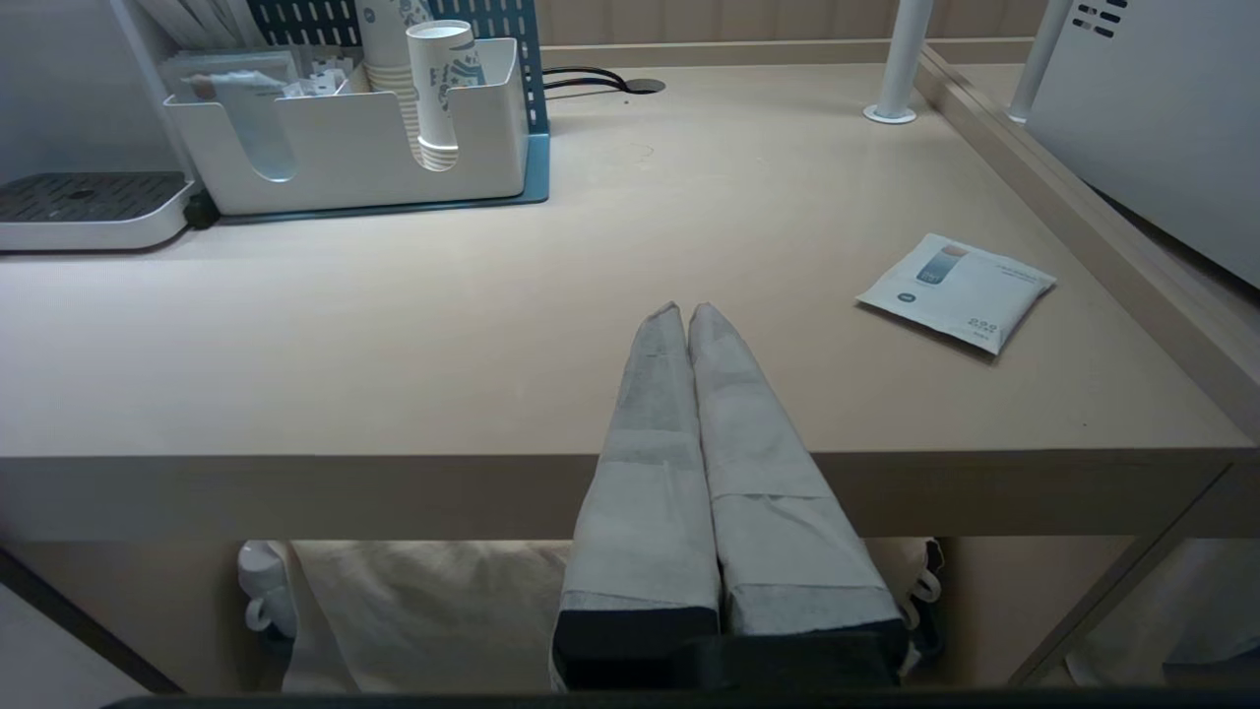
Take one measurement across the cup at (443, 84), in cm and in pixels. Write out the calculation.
Real span ~ 5.6 cm
Opposite edges: (415, 89), (484, 78)
Span in pixels = sqrt((484 - 415)**2 + (89 - 78)**2) = 70 px
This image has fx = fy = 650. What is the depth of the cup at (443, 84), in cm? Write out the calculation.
Depth = focal length * real span / span in pixels = 650 * 5.6 / 70 = 52.0 cm
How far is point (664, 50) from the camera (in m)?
0.848
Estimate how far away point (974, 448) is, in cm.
35.5
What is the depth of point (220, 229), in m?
0.562
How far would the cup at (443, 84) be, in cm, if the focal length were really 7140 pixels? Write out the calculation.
Depth = focal length * real span / span in pixels = 7140 * 5.6 / 70 = 571.2 cm
